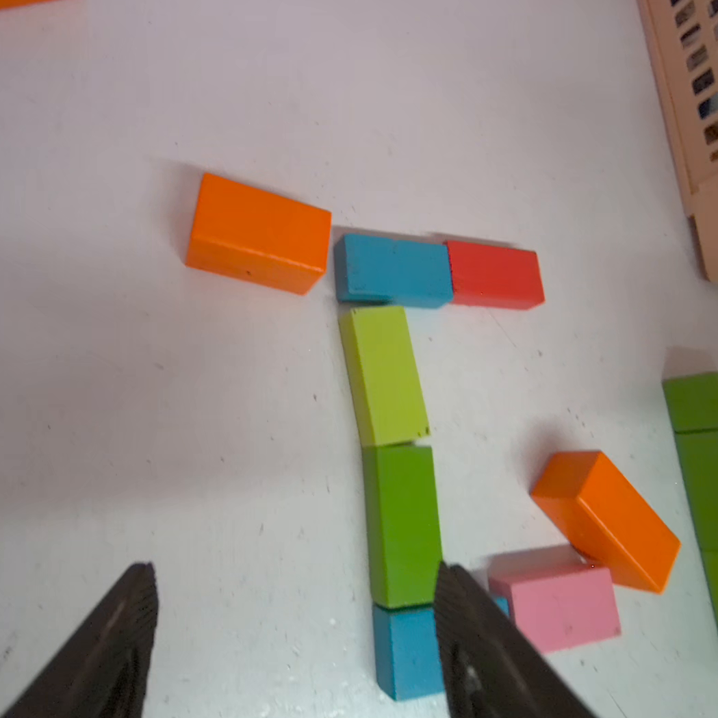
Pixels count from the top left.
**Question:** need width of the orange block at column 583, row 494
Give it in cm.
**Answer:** 3.8

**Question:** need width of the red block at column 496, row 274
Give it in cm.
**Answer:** 3.2

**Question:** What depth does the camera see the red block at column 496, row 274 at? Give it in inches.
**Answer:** 9.8

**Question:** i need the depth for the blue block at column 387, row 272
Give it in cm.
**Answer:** 22.8

